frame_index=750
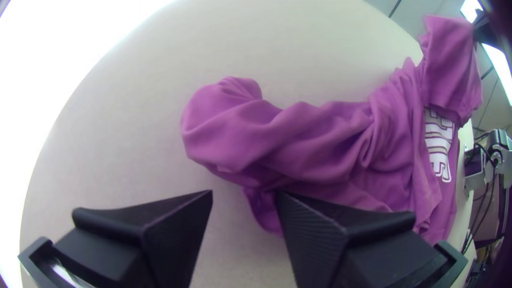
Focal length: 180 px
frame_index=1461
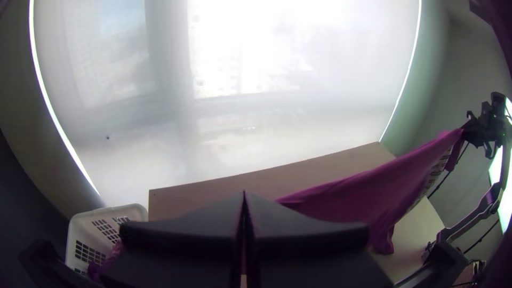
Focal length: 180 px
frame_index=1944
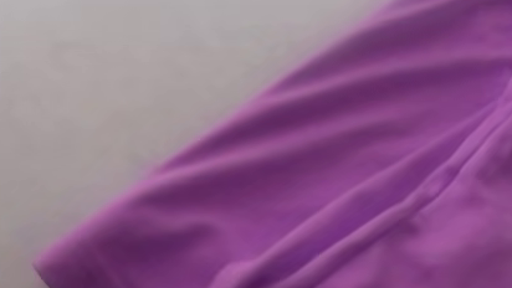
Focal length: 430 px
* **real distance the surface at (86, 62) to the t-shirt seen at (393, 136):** 6.3 in
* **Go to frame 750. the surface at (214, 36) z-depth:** 7.6 in
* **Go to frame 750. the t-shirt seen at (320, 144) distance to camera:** 3.7 in
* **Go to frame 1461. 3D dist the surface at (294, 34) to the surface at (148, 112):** 22.9 in
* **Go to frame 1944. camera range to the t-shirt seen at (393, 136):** 8.3 in
